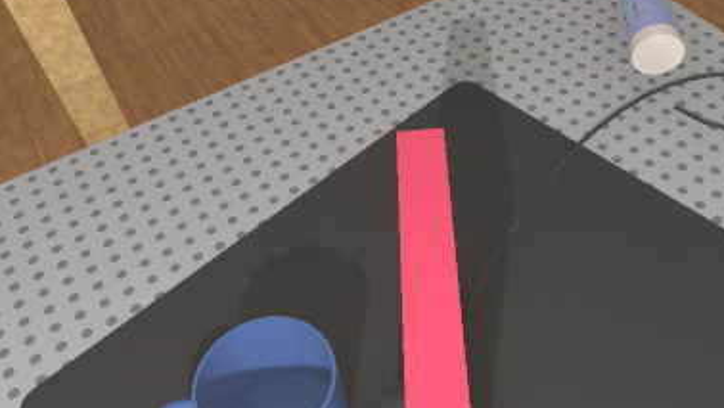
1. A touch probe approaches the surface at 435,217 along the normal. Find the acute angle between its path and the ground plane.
90 degrees
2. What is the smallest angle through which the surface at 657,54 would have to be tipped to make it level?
90 degrees
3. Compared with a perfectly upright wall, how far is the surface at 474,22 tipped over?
90 degrees
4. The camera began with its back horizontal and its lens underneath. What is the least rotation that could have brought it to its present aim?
41 degrees
